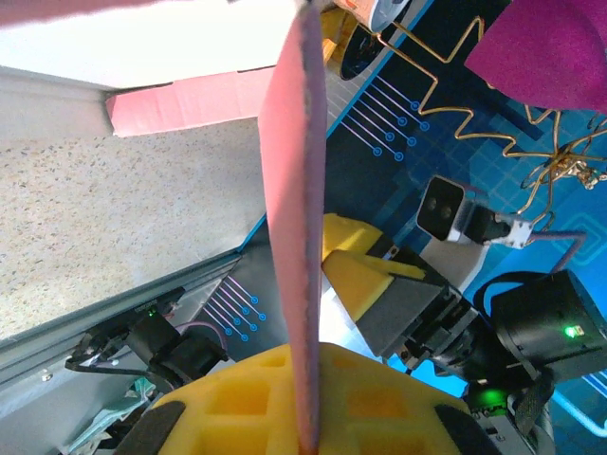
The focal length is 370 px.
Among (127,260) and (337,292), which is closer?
(337,292)

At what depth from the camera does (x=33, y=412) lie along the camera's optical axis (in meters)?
0.505

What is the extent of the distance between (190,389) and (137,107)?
0.205 meters

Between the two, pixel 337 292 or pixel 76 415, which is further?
pixel 76 415

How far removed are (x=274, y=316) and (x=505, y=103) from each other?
0.637 meters

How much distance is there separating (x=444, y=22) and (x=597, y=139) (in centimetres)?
34.1

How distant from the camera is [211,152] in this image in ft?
1.275

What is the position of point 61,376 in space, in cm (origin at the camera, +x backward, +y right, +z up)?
(-49.1, -32.6, -20.1)

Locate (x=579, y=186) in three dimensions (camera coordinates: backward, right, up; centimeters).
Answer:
(-64.9, 49.0, 7.3)

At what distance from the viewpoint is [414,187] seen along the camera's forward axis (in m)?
0.728

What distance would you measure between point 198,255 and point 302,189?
569mm

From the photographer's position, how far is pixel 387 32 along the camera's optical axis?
49.6 cm

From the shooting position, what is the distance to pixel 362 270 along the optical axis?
213 mm

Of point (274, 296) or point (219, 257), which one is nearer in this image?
point (219, 257)

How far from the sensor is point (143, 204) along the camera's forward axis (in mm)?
354

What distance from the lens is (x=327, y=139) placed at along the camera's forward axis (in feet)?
2.497

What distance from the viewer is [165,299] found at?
0.593 m
